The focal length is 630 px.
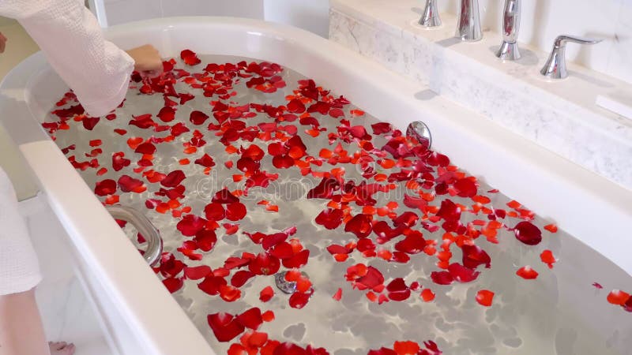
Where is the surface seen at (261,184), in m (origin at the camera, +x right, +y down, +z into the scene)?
(-0.15, 0.02, 1.72)

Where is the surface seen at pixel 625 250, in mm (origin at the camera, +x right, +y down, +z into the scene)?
(650, 154, 1323)

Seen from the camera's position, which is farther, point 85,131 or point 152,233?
point 85,131

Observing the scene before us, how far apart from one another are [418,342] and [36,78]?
139 centimetres

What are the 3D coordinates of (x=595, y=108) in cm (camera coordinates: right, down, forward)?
(61, -15, 138)

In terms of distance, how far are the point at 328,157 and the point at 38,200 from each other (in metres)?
0.81

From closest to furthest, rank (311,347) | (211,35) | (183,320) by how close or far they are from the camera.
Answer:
(183,320) → (311,347) → (211,35)

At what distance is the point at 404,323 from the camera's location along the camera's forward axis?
132 centimetres

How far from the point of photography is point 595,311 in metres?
1.30

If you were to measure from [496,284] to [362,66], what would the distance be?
2.77 feet

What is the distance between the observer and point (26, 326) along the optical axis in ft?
3.59

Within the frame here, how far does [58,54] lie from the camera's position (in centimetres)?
131

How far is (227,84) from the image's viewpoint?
7.02 ft

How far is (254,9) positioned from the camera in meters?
2.95

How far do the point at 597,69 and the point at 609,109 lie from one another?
20 cm

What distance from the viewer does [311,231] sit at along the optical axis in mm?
1562

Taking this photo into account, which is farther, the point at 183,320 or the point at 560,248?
the point at 560,248

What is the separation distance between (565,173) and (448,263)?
13.1 inches

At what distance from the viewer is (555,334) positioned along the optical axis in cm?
127

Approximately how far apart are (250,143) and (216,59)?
542 mm

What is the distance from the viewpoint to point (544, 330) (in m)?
1.28

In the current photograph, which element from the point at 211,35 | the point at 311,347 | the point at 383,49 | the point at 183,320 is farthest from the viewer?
the point at 211,35

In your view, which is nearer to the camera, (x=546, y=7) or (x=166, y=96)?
(x=546, y=7)
